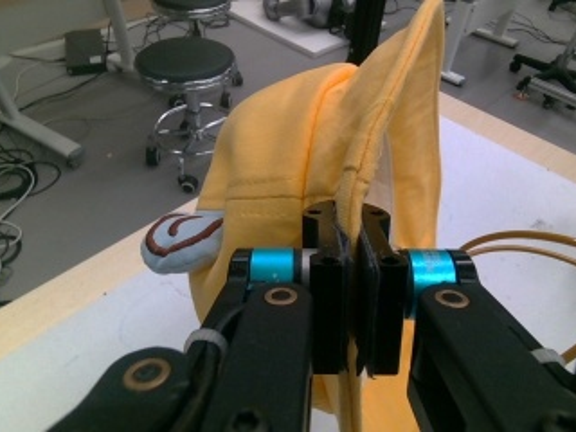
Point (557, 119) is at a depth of 188 cm.
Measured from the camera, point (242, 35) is 237 cm away.
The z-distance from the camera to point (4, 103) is 153 cm.
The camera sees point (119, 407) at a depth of 5 cm.
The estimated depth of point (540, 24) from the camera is 273 cm.
